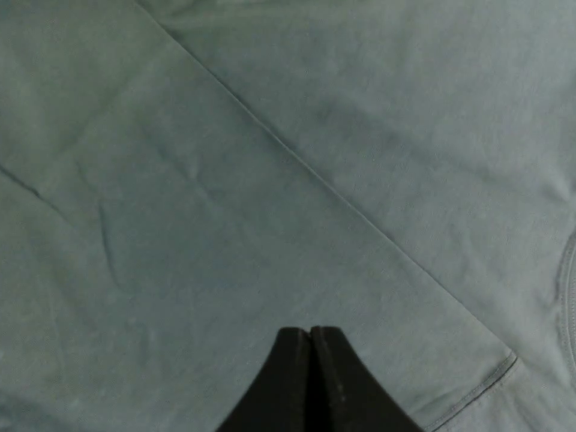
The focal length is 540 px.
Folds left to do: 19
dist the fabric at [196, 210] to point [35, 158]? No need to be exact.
8 centimetres

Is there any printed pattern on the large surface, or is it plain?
It looks plain, with no printed pattern, just some creases and seam lines.

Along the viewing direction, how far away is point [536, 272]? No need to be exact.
31 centimetres

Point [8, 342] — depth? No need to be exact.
26 centimetres

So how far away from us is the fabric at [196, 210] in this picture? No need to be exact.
28 centimetres

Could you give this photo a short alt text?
A dark gripper pointing at a creased, grey-green piece of fabric with stitched seams.

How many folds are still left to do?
There are 19 folds left to do.

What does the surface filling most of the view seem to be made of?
It seems to be made of woven cloth.

